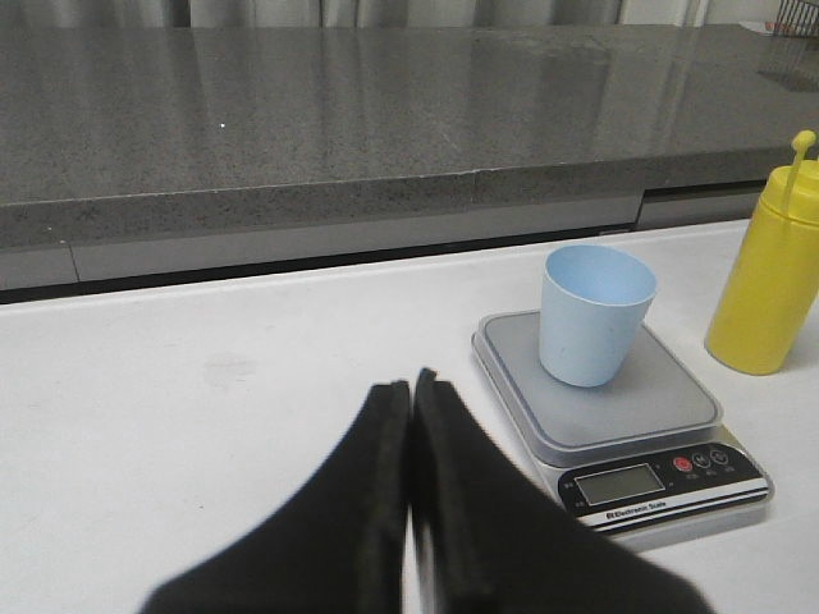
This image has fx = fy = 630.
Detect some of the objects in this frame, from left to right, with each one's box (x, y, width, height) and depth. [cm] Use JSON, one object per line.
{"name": "digital kitchen scale", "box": [472, 312, 301, 238], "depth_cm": 42.2}
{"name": "light blue cup", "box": [539, 244, 117, 144], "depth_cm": 45.8}
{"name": "yellow bottle", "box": [705, 130, 114, 245], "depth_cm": 49.3}

